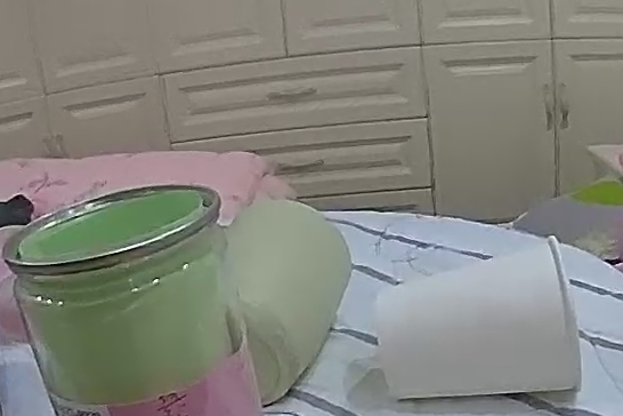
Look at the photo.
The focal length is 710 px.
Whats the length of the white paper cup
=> ~3.4 inches
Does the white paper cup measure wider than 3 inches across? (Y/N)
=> N
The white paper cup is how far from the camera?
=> ~11.7 inches
